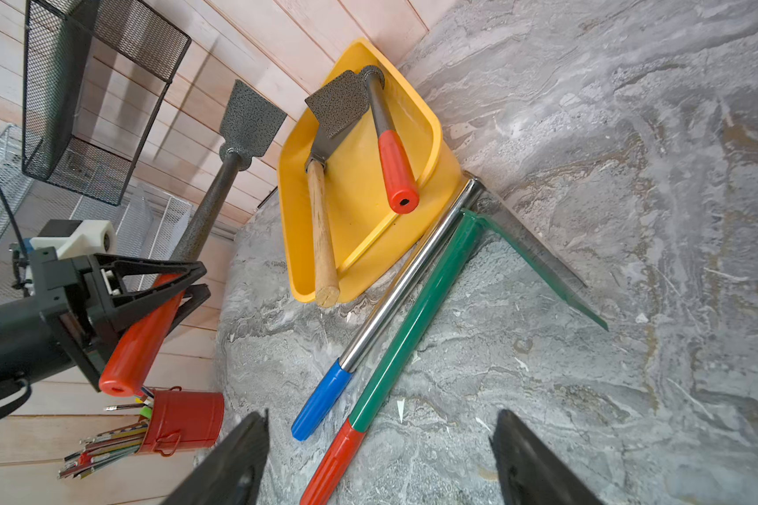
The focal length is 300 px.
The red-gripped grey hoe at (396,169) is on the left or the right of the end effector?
right
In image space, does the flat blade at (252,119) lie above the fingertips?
yes
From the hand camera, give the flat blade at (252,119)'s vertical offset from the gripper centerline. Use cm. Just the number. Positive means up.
6.7
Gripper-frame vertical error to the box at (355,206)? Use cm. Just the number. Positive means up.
-4.4
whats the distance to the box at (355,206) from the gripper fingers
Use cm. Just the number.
37.8
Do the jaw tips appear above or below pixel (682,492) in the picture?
above
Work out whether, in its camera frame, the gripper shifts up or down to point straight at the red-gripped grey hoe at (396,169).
up
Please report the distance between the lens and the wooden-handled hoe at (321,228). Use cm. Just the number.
36.0
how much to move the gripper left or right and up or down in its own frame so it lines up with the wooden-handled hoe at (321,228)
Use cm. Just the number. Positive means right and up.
[-7.6, -4.1]
